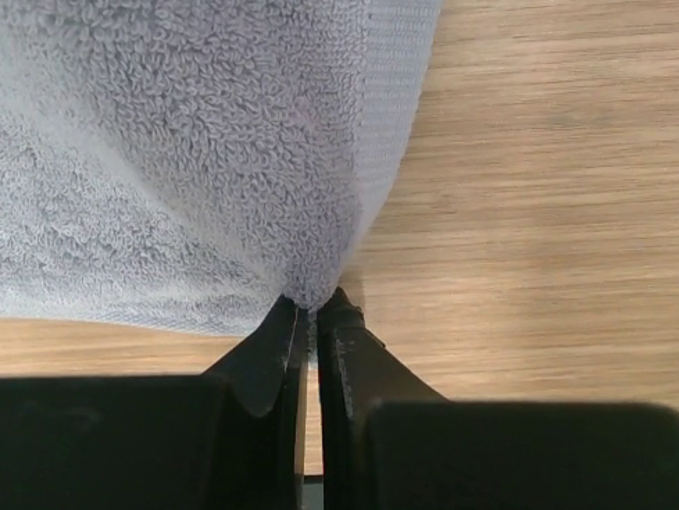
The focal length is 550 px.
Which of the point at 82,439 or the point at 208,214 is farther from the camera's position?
the point at 208,214

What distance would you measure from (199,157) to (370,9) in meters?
0.051

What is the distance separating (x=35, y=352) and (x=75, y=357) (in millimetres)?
13

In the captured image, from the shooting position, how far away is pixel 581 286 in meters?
0.161

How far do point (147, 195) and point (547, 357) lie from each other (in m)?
0.135

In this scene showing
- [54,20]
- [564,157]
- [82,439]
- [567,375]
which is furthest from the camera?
[567,375]

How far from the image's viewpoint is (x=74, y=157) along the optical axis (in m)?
0.130

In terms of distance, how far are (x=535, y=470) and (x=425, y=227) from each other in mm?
116

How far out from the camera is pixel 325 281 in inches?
5.47

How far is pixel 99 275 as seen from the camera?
5.83 inches

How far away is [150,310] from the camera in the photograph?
15.7 centimetres

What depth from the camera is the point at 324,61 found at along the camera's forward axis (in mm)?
116

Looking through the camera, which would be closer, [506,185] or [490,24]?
[490,24]

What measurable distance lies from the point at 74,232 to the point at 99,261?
10mm

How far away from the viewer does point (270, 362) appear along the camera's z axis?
9.3 cm

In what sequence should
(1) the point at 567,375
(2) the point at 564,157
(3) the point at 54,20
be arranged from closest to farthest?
(3) the point at 54,20, (2) the point at 564,157, (1) the point at 567,375

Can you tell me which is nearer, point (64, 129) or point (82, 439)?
point (82, 439)

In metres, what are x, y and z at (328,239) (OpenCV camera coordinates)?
(-0.003, -0.004, 0.139)

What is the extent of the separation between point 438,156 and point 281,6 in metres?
0.050

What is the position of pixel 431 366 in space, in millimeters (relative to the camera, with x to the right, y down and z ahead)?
(30, 37, 182)

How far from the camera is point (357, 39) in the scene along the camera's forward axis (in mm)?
113

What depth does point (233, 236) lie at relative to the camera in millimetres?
140

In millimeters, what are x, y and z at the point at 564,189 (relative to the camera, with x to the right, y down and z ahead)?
(57, -17, 139)
